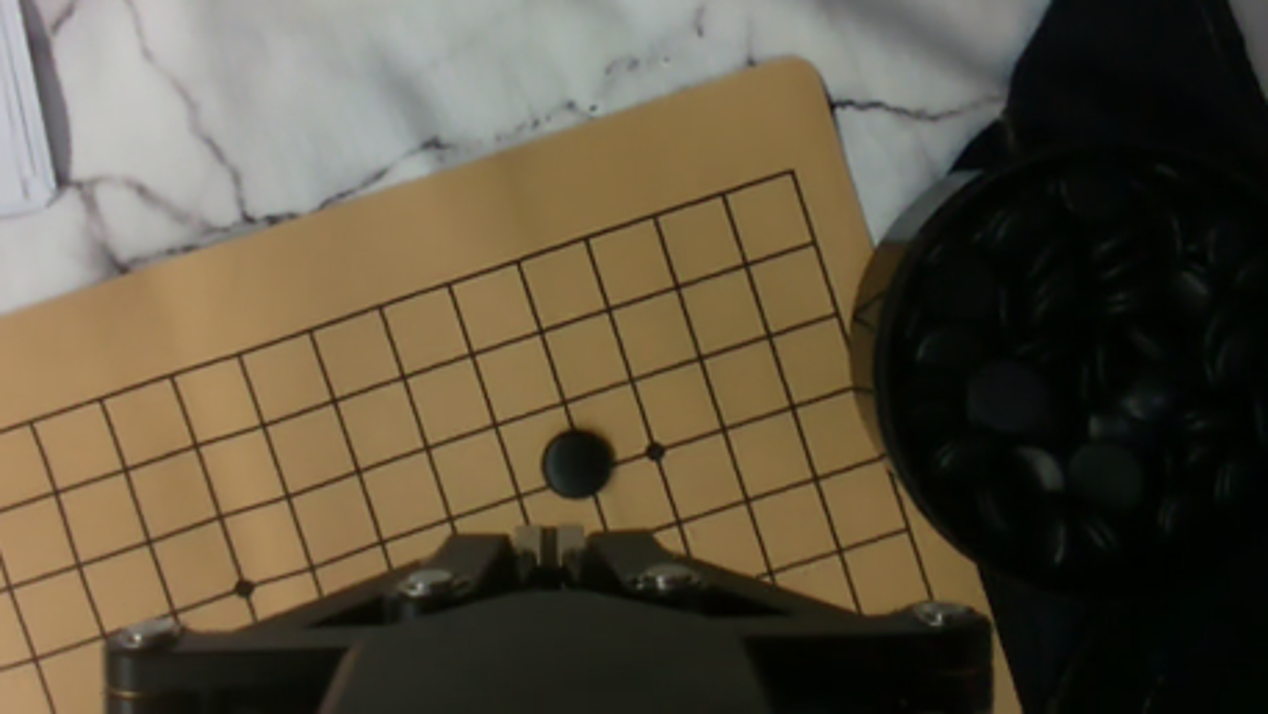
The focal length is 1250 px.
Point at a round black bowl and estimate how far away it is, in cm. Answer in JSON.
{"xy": [1108, 352], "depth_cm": 35.5}
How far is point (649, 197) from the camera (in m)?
0.388
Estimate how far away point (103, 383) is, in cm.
38.9
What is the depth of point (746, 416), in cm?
39.2
